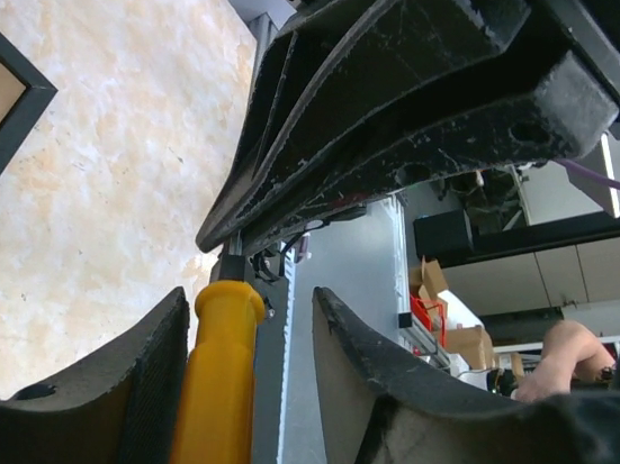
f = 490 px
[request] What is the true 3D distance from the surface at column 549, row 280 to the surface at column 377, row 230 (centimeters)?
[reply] 347.9
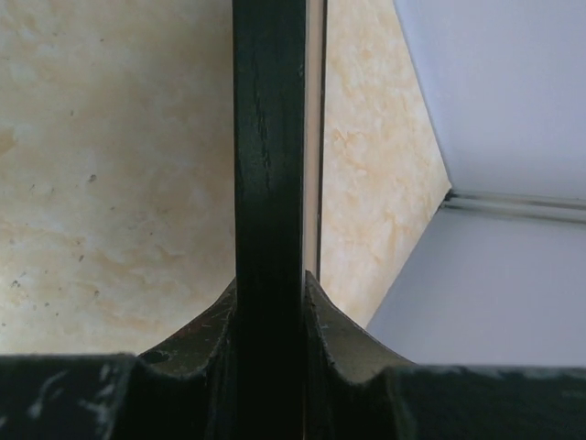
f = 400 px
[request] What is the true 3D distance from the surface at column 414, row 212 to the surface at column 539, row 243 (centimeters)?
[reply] 18.2
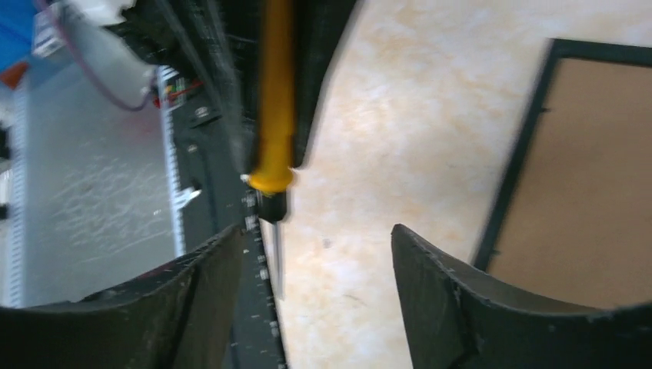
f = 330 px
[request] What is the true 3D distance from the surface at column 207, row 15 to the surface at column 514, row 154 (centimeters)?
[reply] 31.0
